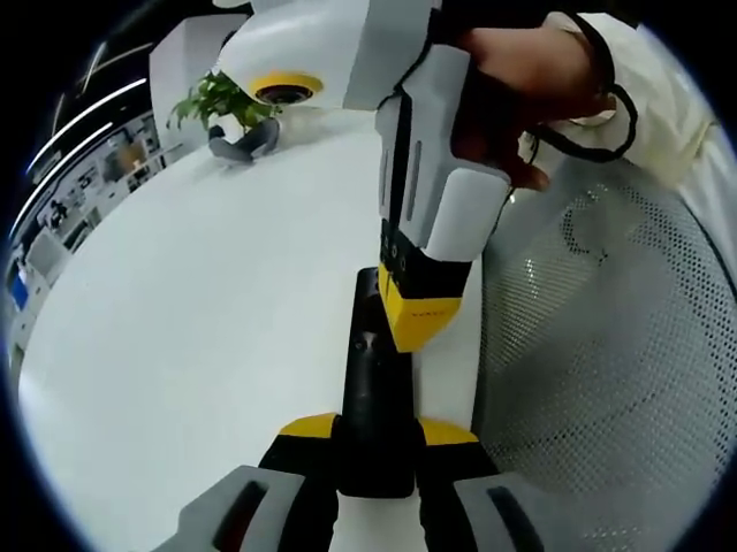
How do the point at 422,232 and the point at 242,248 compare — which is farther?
the point at 242,248

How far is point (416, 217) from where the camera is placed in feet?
0.246

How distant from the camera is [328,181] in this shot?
0.322 m

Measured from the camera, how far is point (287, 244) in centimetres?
22.4

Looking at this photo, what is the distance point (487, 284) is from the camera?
196 millimetres

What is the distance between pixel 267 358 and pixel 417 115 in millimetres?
157

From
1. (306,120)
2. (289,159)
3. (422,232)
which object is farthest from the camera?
(306,120)

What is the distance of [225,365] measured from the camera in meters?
0.140

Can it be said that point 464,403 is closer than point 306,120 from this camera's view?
Yes

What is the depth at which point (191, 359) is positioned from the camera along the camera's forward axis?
13.9 cm

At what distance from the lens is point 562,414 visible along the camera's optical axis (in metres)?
0.090

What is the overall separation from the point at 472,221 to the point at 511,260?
0.460 feet

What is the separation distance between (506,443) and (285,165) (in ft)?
1.623

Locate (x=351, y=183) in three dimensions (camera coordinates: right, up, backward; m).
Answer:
(-0.040, 0.154, -0.313)

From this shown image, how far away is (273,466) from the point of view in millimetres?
61

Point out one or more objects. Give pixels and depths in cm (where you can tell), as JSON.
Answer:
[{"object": "slim black remote", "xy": [371, 380], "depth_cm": 13.0}, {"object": "small potted plant", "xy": [225, 101]}, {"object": "yellow ring", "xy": [286, 85]}, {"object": "white table", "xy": [207, 311], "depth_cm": 16.9}]

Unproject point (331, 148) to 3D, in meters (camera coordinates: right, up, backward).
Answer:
(-0.104, 0.305, -0.439)

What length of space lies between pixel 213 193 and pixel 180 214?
0.071 metres
